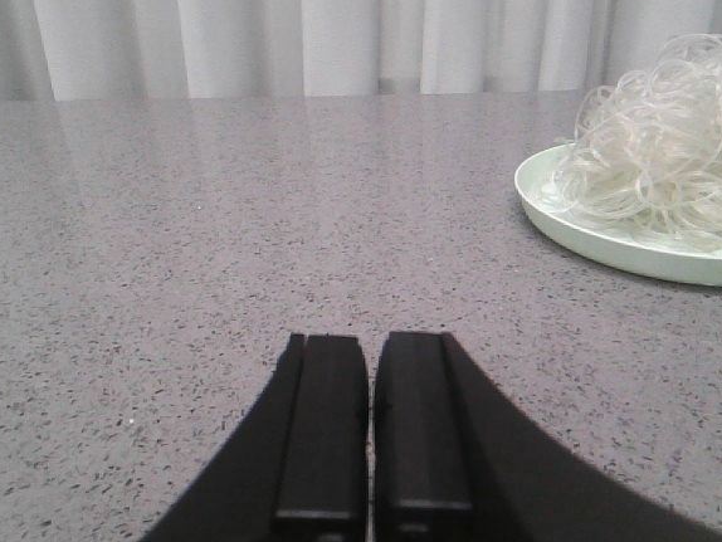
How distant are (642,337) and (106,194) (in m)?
0.352

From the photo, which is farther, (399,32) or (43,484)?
(399,32)

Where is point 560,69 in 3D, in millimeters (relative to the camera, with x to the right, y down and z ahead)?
(217, -219, 659)

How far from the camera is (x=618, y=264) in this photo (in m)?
0.303

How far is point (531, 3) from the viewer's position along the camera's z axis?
649 mm

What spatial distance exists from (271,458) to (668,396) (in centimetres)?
19.2

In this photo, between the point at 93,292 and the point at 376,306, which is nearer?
the point at 376,306

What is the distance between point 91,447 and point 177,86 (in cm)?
58.0

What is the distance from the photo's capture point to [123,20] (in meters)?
0.682

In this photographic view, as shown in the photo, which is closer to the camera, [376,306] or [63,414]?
[63,414]

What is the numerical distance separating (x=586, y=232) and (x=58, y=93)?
0.622 metres

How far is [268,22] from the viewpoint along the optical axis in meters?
0.686

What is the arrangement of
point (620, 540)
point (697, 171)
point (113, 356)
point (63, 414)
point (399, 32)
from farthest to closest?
point (399, 32) > point (697, 171) > point (113, 356) > point (63, 414) > point (620, 540)

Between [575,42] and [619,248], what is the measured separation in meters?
0.436

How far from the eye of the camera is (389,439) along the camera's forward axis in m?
0.089

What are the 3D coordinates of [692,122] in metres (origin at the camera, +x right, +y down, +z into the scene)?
(0.169, -0.076, 0.310)

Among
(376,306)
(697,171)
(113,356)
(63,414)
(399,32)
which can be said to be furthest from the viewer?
(399,32)

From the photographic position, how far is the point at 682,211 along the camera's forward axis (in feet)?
1.033

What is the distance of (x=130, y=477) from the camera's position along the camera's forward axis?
20.5 centimetres

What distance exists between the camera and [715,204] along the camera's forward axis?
31.2 centimetres

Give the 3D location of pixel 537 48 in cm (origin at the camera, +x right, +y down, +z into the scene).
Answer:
(19.5, -24.5, 66.6)

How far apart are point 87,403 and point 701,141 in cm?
30.6

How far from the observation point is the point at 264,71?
71.0 cm
